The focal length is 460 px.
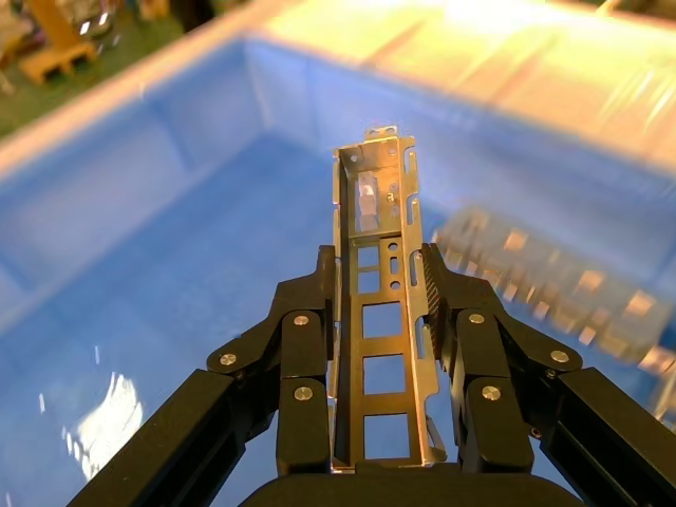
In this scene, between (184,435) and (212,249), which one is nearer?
(184,435)

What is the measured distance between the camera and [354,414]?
132 mm

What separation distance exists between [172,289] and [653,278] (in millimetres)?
260

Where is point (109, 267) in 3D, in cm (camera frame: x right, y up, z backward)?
(-14.6, -0.9, -29.7)

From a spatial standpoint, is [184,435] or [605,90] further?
[605,90]

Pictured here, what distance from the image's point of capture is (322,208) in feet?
1.009

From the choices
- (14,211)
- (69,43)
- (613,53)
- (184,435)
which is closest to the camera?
(184,435)

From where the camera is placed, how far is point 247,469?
0.684ft

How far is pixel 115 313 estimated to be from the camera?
0.274m

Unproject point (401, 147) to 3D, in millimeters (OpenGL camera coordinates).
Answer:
(25, 41, -178)

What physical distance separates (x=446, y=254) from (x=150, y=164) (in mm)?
201

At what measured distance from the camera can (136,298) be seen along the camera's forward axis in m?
0.279

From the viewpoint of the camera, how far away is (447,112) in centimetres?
24.6

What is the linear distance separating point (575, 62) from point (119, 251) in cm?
37.6

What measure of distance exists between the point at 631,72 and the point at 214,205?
33.4 cm

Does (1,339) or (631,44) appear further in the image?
(631,44)

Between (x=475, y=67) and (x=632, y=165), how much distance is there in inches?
8.80

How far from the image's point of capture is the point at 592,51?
1.234 feet

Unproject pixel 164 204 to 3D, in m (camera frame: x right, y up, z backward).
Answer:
(-0.122, 0.034, -0.326)

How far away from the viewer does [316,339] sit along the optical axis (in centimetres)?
11.2

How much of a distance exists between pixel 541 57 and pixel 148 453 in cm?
41.1

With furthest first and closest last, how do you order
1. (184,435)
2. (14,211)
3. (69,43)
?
(69,43) → (14,211) → (184,435)

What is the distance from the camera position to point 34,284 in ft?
0.926
